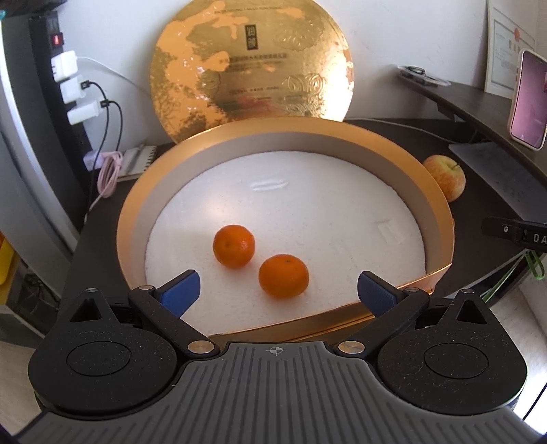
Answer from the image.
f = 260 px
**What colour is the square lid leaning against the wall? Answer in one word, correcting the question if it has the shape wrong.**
Round

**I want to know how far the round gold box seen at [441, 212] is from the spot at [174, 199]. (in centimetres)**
34.4

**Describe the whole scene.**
A large round container with a gold rim and white inside sits on a dark desk, holding two small orange fruits, with a round gold lid leaning against the wall behind it. A reddish-yellow fruit sits to the right of the container, and plugs and cables are on the left. The dark fingers of a gripper fill the bottom of the view.

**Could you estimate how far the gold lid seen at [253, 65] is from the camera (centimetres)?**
36.8

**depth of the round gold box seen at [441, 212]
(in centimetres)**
23.7

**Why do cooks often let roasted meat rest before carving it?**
Resting helps the meat hold on to more of its juices when it is cut.

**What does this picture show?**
It shows a dark gripper in front of a round, open gold container with two small orange fruits inside, on a dark desk.

